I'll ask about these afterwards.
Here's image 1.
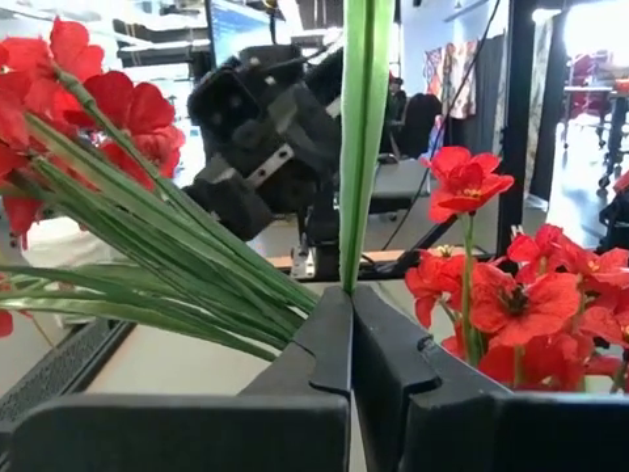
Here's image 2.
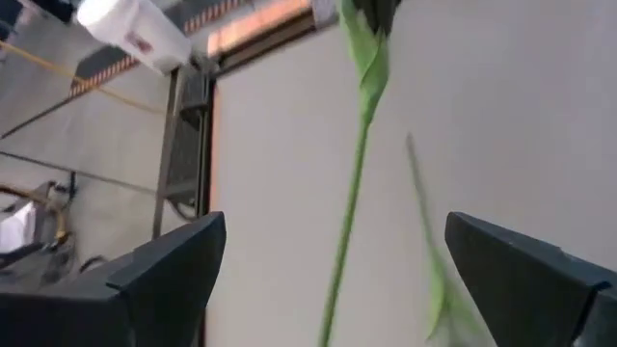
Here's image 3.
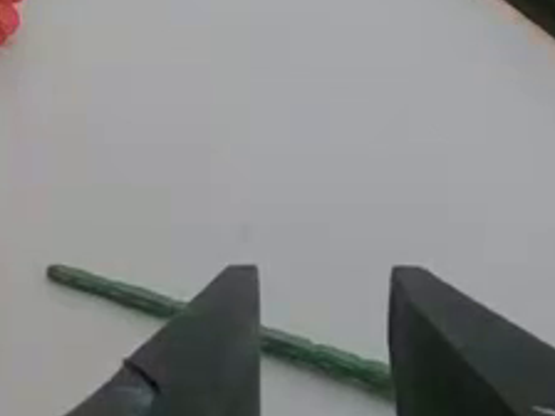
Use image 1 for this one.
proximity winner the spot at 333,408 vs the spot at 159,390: The spot at 333,408.
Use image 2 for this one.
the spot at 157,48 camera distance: 231 centimeters.
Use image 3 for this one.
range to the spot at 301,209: 23 centimeters.
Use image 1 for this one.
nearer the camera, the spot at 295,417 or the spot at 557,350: The spot at 295,417.
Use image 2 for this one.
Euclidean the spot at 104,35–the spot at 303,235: 240 centimeters.
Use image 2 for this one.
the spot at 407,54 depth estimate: 53 centimeters.
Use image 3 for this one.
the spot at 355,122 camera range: 26 centimeters.
